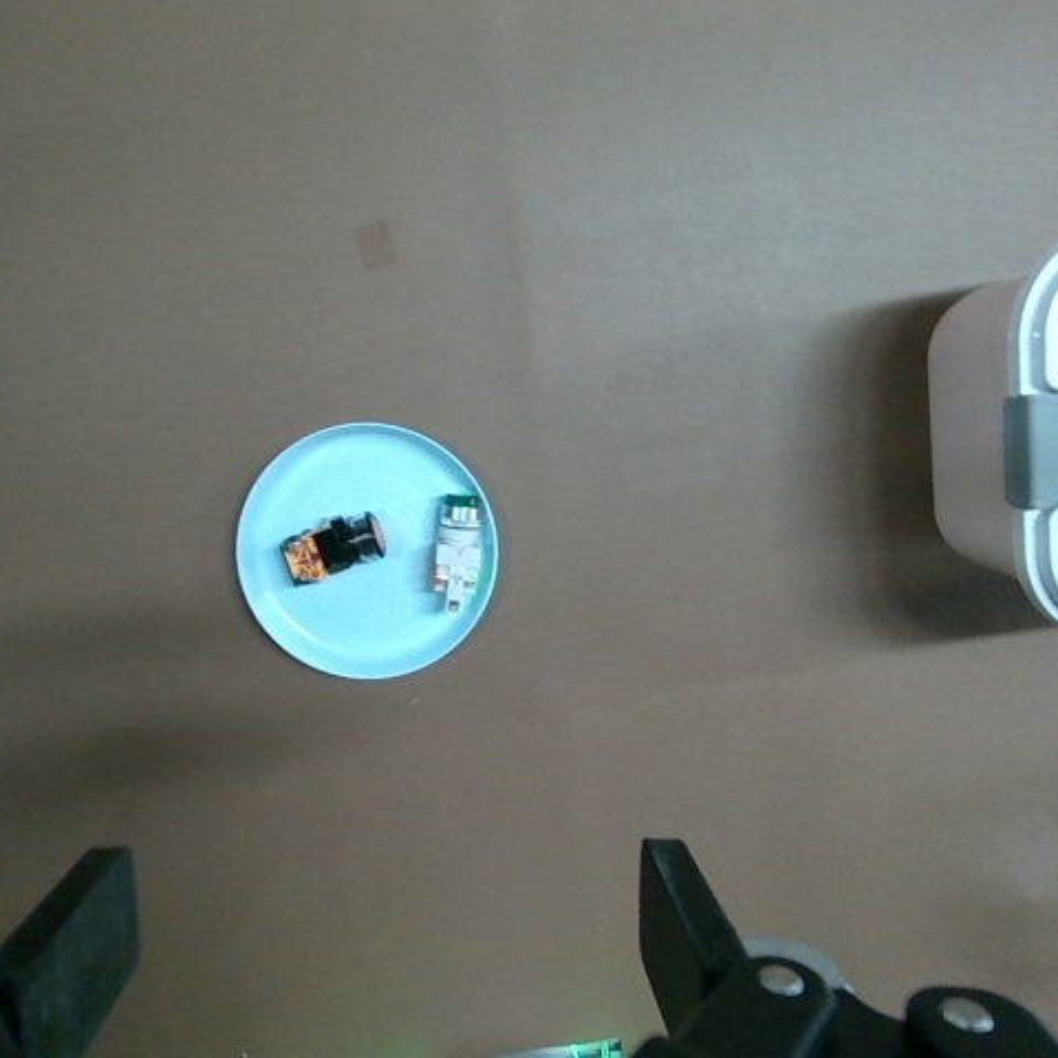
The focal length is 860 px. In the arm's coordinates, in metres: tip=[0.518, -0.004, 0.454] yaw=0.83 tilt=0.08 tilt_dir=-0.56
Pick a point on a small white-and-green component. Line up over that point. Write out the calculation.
Small white-and-green component: pixel (455, 552)
Where the gripper would land: (425, 520)
Error right in the image ~ 0.020 m
Error up in the image ~ -0.018 m
Image right, in the arm's axes = (cos(yaw), sin(yaw)) = (cos(0.83), sin(0.83)) = (0.675, 0.738)
Image up, in the arm's axes = (-sin(yaw), cos(yaw)) = (-0.738, 0.675)
Move = error right * image right + error up * image up = 0.020 * (0.675, 0.738) + (-0.018) * (-0.738, 0.675) = (0.027, 0.003) m
Goal = tip + move = (0.518, -0.004) + (0.027, 0.003) = (0.545, -0.001) m
Distance to move = sqrt(0.027**2 + 0.003**2) = 0.027 m
Lined up to begin with (within 0.02 m)? 0.027 >= 0.02, so no
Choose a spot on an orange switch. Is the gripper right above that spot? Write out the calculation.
Orange switch: pixel (333, 547)
Where the gripper would land: (425, 520)
Error right in the image ~ -0.063 m
Error up in the image ~ -0.014 m
Image right, in the arm's axes = (cos(yaw), sin(yaw)) = (cos(0.83), sin(0.83)) = (0.675, 0.738)
Image up, in the arm's axes = (-sin(yaw), cos(yaw)) = (-0.738, 0.675)
Move = error right * image right + error up * image up = -0.063 * (0.675, 0.738) + (-0.014) * (-0.738, 0.675) = (-0.032, -0.056) m
Goal = tip + move = (0.518, -0.004) + (-0.032, -0.056) = (0.486, -0.060) m
Distance to move = sqrt((-0.032)**2 + (-0.056)**2) = 0.064 m
Lined up (within 0.02 m)? 0.064 >= 0.02, so no
